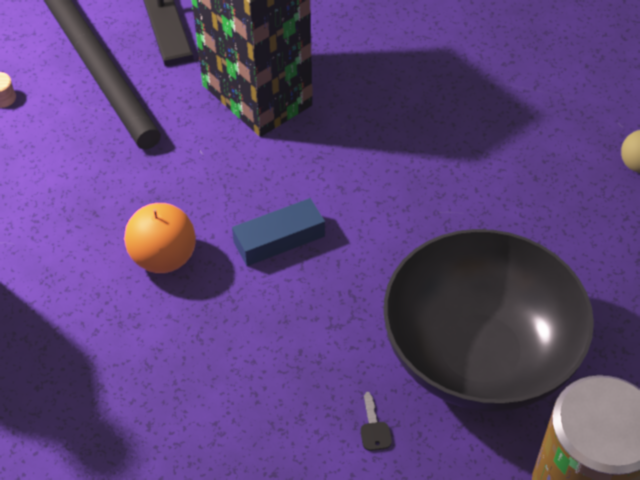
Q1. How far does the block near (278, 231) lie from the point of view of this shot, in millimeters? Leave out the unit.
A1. 955

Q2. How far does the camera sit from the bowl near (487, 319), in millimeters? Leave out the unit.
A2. 919

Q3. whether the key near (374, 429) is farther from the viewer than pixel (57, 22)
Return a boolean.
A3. false

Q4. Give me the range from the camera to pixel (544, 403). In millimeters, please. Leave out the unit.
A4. 875

